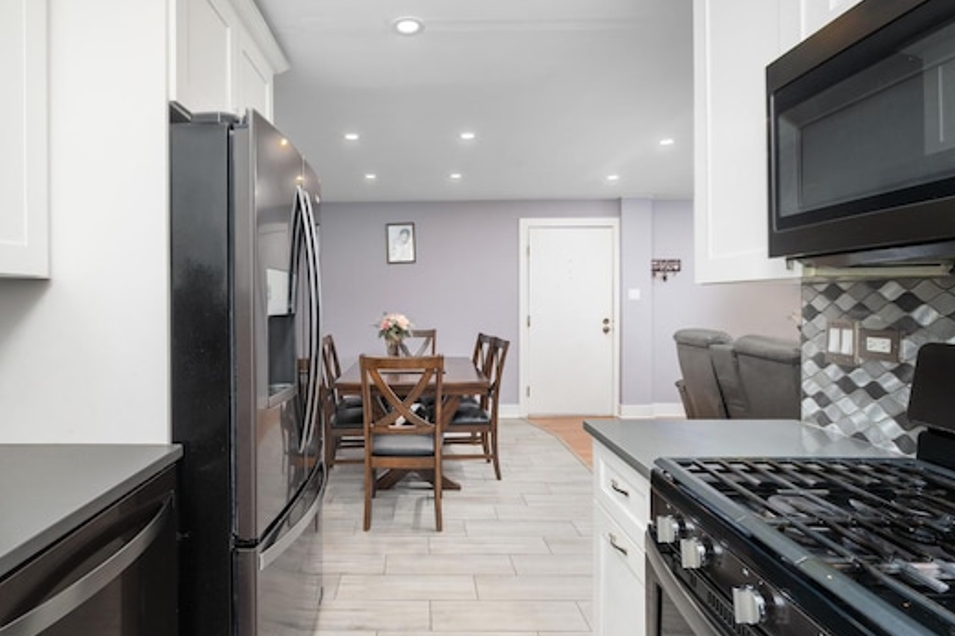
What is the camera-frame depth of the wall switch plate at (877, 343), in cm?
145.2
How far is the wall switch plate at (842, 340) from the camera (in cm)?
157.9
